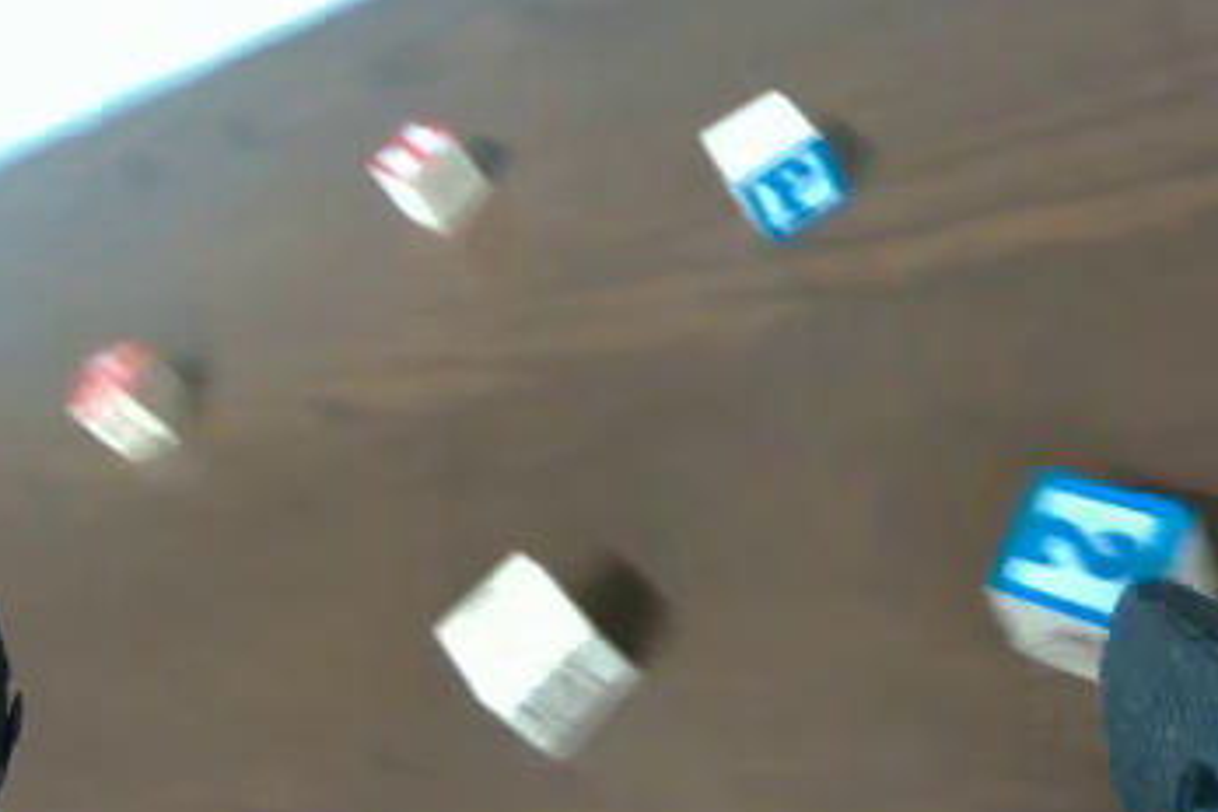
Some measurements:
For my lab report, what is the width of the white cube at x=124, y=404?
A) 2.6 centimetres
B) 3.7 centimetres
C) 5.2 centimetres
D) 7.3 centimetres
C
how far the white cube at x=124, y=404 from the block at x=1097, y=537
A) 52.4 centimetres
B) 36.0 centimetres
B
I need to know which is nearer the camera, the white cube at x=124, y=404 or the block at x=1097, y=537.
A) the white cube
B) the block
B
